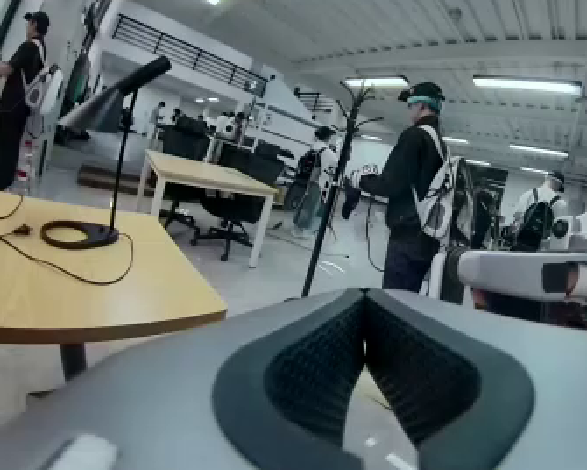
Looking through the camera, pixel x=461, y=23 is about 67.1 in away.
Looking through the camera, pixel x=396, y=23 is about 84.7 in away.
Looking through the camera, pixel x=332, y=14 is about 95.2 in away.
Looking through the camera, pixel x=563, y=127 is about 109.0 in away.
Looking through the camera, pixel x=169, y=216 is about 109.2 in away.
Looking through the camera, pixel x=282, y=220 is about 180.8 in away.
